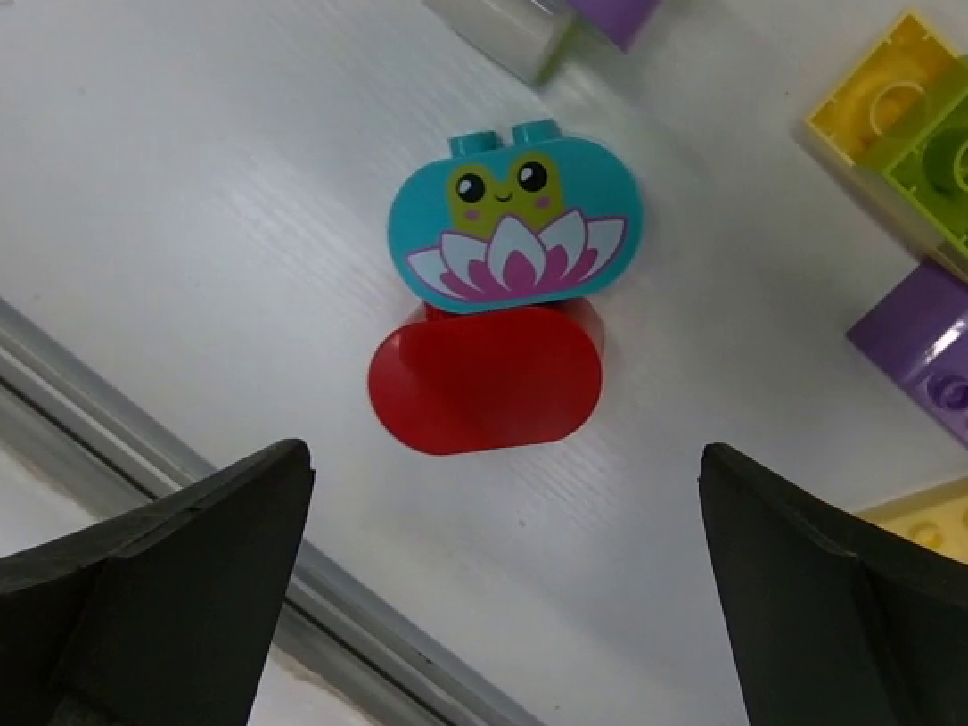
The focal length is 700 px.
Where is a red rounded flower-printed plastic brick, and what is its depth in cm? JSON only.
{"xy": [496, 380], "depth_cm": 18.4}
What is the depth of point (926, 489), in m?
0.214
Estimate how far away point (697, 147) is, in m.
0.188
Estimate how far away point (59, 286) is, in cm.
22.5
